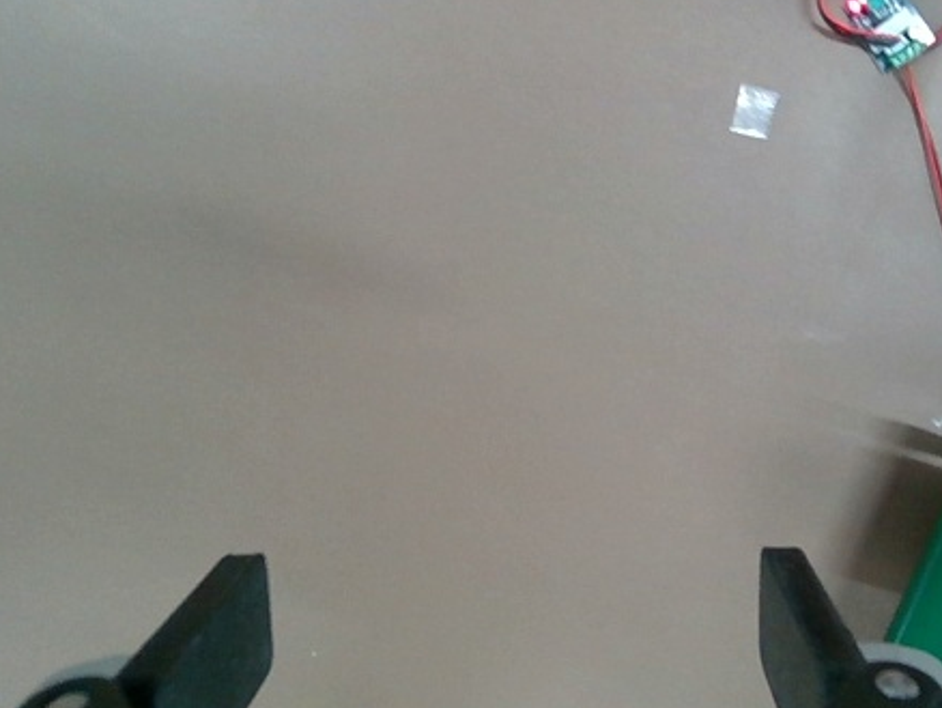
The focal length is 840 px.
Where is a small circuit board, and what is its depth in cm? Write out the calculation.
Pixel: (878, 7)
Edge pixels: (866, 28), (909, 0)
Span in pixels = sqrt((909 - 866)**2 + (28 - 0)**2) = 51 px
Actual span ~ 3.0 cm
Depth = focal length * actual span / span in pixels = 840 * 3.0 / 51 = 49.4 cm
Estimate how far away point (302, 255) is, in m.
0.530
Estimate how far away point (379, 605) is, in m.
0.574
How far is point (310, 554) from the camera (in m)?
0.566
